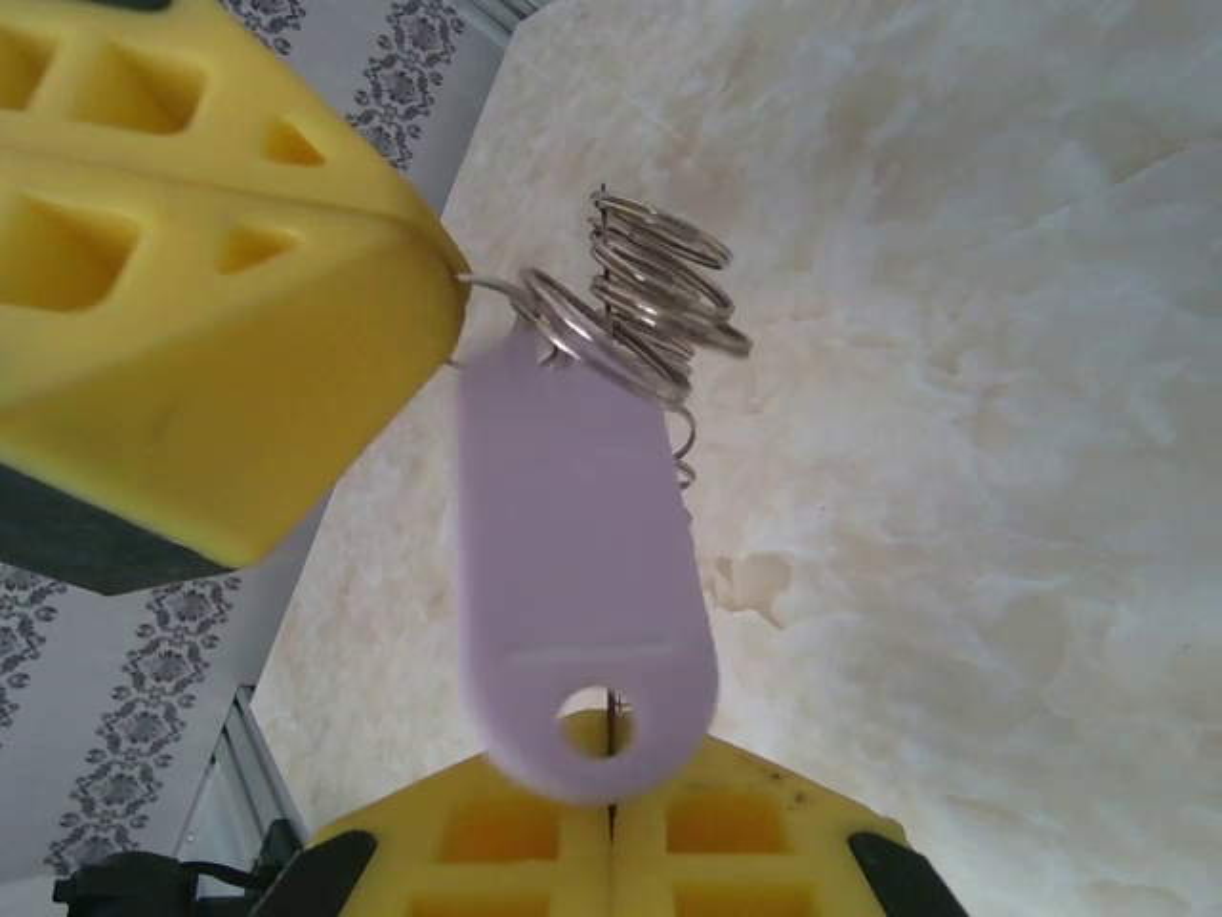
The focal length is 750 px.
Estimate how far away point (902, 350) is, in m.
0.28
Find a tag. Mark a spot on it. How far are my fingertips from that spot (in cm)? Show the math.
Where the fingertips would meet: at (616, 750), depth ≈ 9.3 cm
Tag: at (579, 581), depth ≈ 7.1 cm
Ahead = object depth - fingertip depth = 7.1 - 9.3 = -2.2 cm
Right of the fingertips ≈ -0.4 cm
Down from the fingertips ≈ -2.5 cm
Total distance = √(ahead² + right² + down²) = √((-2.2)² + (-0.4)² + (-2.5)²) = 3.4 cm
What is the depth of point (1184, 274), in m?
0.21
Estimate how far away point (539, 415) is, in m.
0.08
